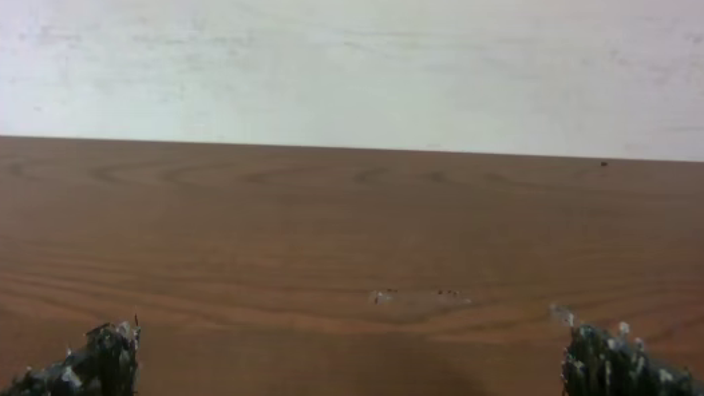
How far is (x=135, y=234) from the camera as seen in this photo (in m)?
0.420

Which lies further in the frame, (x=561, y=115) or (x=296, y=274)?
(x=561, y=115)

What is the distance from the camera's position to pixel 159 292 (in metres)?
0.350

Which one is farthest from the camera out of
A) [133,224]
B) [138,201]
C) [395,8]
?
[395,8]

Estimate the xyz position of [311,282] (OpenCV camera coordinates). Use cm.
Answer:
(-3.5, 7.2, 36.7)

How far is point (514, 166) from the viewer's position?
58.4cm

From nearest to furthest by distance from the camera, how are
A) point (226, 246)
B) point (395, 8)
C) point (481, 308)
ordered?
point (481, 308) < point (226, 246) < point (395, 8)

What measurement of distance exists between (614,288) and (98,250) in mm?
463

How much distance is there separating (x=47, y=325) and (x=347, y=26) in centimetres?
44.3

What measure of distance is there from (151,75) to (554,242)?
0.535m

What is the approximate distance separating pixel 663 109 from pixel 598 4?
0.169 metres

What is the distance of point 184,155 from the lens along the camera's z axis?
23.03 inches

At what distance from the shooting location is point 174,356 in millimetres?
294

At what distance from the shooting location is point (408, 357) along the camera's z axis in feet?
0.990

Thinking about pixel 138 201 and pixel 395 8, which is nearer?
pixel 138 201

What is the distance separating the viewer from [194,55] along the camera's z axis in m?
0.566

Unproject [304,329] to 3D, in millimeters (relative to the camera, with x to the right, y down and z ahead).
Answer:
(-36, 99, 321)

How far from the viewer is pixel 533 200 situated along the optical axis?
1.654 ft

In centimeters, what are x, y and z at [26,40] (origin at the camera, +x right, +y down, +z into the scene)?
(-43.2, -20.9, 56.5)

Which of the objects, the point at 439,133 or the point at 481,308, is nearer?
the point at 481,308

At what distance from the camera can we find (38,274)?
1.191 feet

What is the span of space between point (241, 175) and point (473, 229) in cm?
28.3

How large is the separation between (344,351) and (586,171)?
0.439 m
